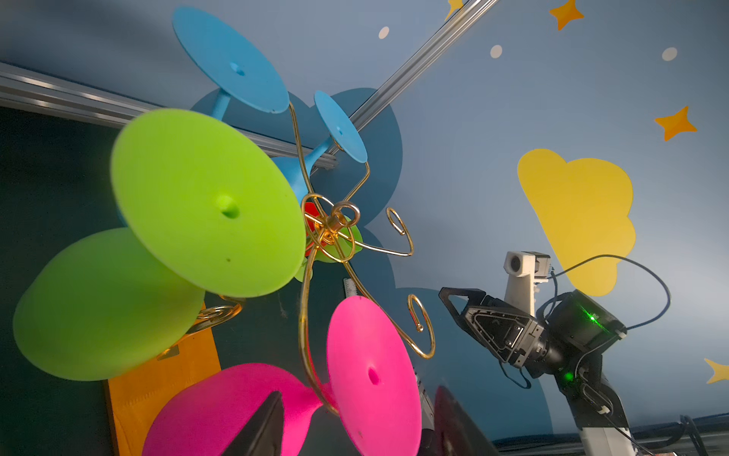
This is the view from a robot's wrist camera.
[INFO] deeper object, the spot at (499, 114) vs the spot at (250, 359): spot at (499, 114)
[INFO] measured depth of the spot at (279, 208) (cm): 12
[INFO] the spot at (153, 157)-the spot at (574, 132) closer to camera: spot at (153, 157)
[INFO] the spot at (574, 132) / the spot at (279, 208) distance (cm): 72
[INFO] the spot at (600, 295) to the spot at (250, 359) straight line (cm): 78
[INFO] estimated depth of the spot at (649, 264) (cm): 56
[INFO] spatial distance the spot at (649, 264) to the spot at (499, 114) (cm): 45
